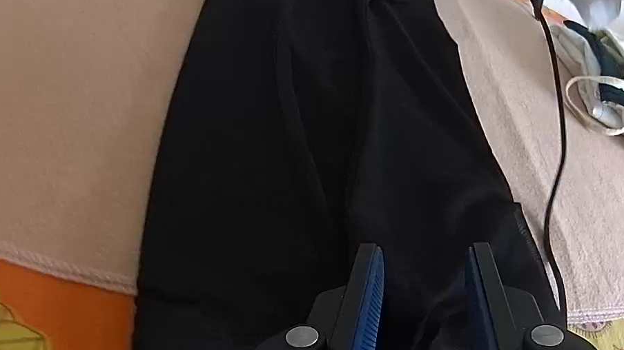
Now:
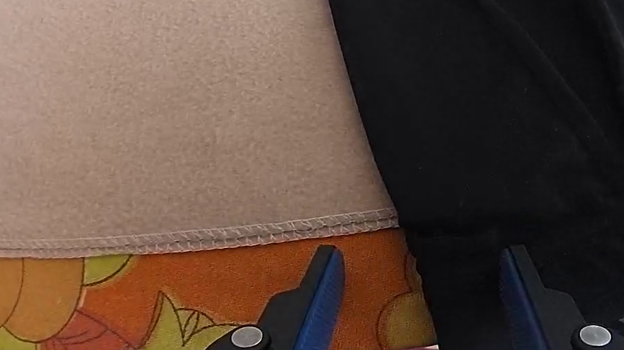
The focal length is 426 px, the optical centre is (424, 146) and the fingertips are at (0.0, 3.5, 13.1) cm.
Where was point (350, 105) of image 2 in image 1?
[144, 189]
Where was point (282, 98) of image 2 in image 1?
[109, 173]
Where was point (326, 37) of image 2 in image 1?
[159, 134]
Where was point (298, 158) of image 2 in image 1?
[103, 222]
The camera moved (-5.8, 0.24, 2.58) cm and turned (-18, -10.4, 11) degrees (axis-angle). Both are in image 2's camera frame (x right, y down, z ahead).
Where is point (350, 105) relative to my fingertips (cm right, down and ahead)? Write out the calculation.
In image 1: (144, 189)
Lens distortion: too large to triangulate
Estimated depth: about 15.9 cm
Right of the camera = (x - centre x) * depth / focal length = (350 - 424) * 15.9 / 426 = -2.8 cm
Down from the camera = (y - centre y) * depth / focal length = (105 - 146) * 15.9 / 426 = -1.5 cm
From the fingertips = (right, down, depth) - fingertips = (-2.8, -1.5, 15.9) - (0.0, 3.5, 13.1) = (-2.8, -5.0, 2.8) cm
Is that point where the fingertips would close? no
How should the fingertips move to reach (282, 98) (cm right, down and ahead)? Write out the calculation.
In image 1: (109, 173)
Lens distortion: too large to triangulate
Estimated depth: about 15.4 cm
Right of the camera: about -5.4 cm
Down from the camera: about -1.8 cm
From the fingertips = (right, down, depth) - fingertips = (-5.4, -1.8, 15.4) - (0.0, 3.5, 13.1) = (-5.4, -5.3, 2.3) cm
Is that point where the fingertips would close? no
